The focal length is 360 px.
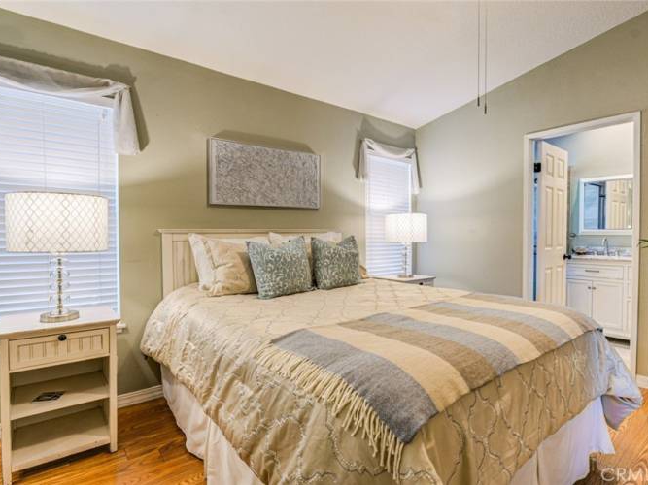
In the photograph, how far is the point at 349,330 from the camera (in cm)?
143

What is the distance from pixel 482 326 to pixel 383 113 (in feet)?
9.76

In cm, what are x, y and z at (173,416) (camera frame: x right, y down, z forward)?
(-97, 113, 237)

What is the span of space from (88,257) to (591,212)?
521 centimetres

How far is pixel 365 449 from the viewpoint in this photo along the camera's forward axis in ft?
3.02

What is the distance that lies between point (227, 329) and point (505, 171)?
3.20 meters

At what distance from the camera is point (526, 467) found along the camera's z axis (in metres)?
1.31

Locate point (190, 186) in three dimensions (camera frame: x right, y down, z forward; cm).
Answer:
(-100, -42, 275)

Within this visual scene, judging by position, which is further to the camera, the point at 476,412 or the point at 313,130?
the point at 313,130

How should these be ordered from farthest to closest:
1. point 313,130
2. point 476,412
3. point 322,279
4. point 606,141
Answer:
point 606,141 > point 313,130 > point 322,279 > point 476,412

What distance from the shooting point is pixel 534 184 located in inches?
138

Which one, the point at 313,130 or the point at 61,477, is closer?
the point at 61,477

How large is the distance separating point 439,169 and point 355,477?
148 inches

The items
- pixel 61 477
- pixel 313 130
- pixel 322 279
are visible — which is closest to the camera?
pixel 61 477

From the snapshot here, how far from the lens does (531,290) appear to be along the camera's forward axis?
138 inches

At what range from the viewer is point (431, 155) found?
424 centimetres

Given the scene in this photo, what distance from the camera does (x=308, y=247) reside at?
274 centimetres

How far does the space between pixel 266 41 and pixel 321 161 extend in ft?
3.87

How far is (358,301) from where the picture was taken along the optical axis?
211 cm

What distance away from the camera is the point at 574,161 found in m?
4.50

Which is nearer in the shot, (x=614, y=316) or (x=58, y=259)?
(x=58, y=259)

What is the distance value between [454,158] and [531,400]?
3181 mm

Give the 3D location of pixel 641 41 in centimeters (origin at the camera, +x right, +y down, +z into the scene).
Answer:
(241, -153, 274)
